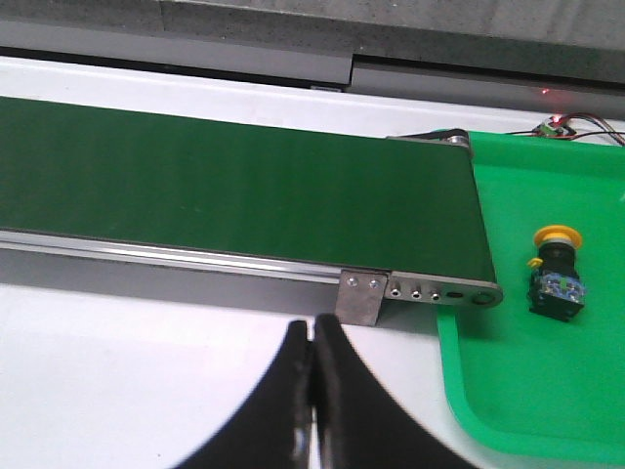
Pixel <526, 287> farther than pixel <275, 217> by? approximately 5.6 cm
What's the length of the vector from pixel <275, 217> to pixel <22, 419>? approximately 21.6 cm
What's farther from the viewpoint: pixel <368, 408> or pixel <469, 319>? pixel <469, 319>
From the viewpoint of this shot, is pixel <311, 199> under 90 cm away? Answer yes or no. yes
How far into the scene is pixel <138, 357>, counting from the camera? approximately 35.5 cm
